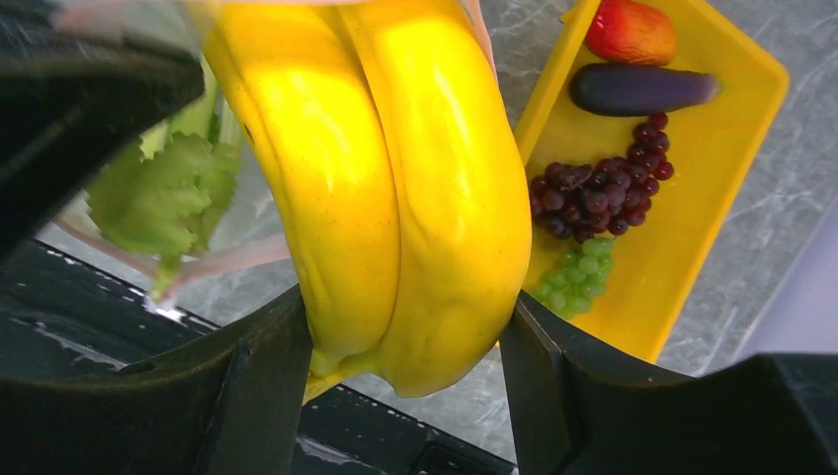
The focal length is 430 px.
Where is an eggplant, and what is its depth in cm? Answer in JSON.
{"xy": [618, 89], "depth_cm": 40.7}
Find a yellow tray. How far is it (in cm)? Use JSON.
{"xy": [716, 131], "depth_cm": 47.2}
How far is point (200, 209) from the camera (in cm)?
16.0
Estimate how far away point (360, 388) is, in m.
0.433
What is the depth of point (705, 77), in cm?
44.6
